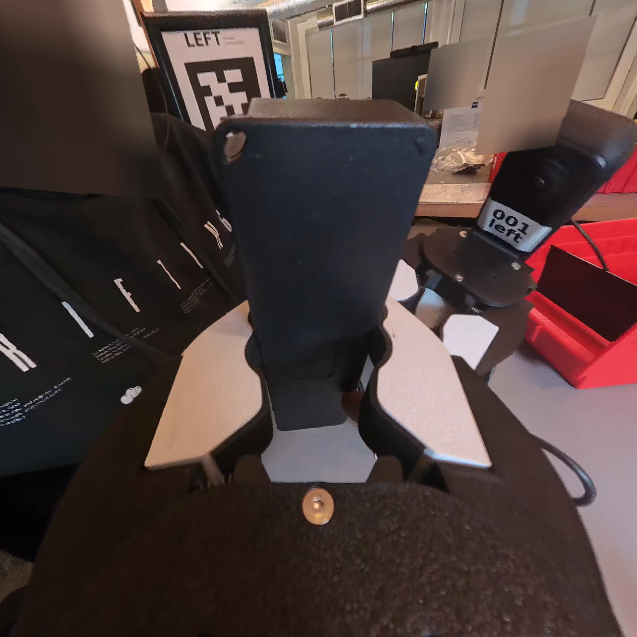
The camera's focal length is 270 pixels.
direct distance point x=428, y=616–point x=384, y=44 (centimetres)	710.6
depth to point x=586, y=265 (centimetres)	34.5
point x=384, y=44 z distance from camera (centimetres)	489.1
